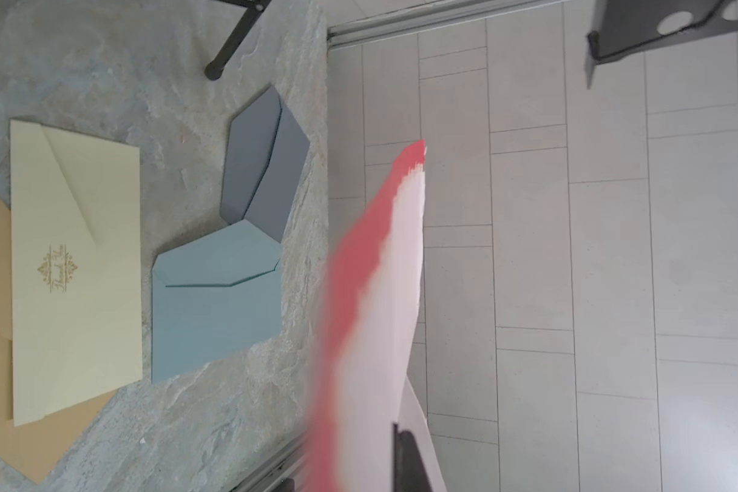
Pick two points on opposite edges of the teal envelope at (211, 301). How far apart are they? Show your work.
Physical size: about 15.2 cm
Opposite edges: (188, 242), (232, 353)
Apparent size = sqrt((232 - 188)^2 + (353 - 242)^2) = 119 px
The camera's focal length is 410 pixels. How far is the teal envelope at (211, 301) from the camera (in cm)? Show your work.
Distance = focal length * physical size / apparent size = 410 * 15.2 / 119 = 52.4 cm
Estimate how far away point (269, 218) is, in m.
0.604
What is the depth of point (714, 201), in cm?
62.7
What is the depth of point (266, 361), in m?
0.595
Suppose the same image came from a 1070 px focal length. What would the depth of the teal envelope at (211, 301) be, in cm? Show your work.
Distance = focal length * physical size / apparent size = 1070 * 15.2 / 119 = 136.7 cm
